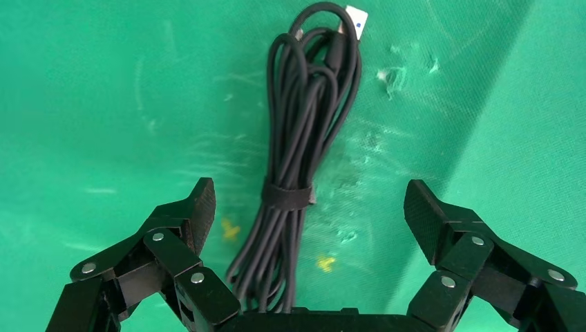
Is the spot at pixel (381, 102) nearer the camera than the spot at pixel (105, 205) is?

Yes.

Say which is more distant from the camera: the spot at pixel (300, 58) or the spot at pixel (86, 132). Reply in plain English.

The spot at pixel (86, 132), it's more distant.

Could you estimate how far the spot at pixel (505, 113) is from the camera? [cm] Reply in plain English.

It's about 16.1 centimeters away.

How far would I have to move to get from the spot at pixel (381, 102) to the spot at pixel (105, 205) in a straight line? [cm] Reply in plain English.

Best guess: 18.0 centimeters.

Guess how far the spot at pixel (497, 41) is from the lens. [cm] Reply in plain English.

About 15.3 centimeters.

